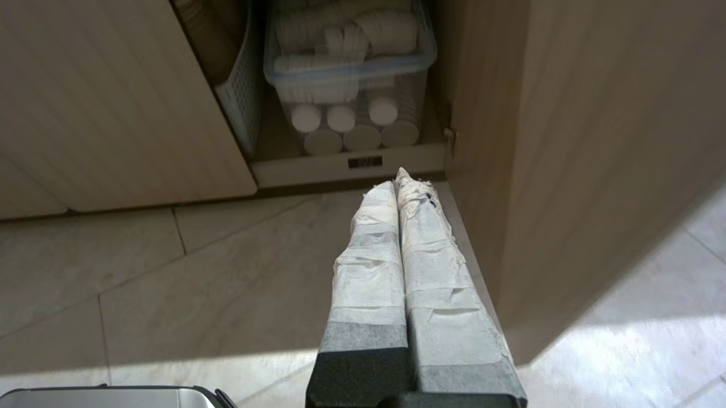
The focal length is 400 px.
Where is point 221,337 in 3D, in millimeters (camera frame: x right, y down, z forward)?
(-262, 248, 738)

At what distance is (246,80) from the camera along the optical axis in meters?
0.798

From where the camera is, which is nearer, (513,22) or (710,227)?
(513,22)

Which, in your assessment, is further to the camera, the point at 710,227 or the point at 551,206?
the point at 710,227

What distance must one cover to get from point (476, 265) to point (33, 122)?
2.659 feet

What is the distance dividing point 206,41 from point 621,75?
662mm

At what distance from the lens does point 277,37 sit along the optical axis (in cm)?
77.1

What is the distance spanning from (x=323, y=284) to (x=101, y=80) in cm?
50.0

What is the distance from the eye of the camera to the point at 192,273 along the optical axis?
32.33 inches

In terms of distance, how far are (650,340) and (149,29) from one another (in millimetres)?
928

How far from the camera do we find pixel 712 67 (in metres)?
0.220

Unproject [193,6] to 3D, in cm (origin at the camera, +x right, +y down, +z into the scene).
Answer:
(-28.2, -32.8, 67.1)

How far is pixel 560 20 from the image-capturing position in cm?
34.7

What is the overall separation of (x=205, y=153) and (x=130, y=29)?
25.3 centimetres

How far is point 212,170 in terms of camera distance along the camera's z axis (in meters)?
0.791

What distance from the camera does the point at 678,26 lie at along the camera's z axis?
0.774 feet

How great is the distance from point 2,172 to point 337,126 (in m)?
0.638

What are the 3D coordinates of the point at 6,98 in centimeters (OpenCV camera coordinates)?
(-55.4, -16.4, 62.2)

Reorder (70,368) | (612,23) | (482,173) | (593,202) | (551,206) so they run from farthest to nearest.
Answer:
1. (70,368)
2. (482,173)
3. (551,206)
4. (593,202)
5. (612,23)

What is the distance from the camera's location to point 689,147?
0.243m

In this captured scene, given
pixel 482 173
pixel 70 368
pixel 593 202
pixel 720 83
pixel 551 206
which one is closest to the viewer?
pixel 720 83

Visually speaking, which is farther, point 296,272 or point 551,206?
point 296,272

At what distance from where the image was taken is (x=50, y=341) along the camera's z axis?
76.0 cm
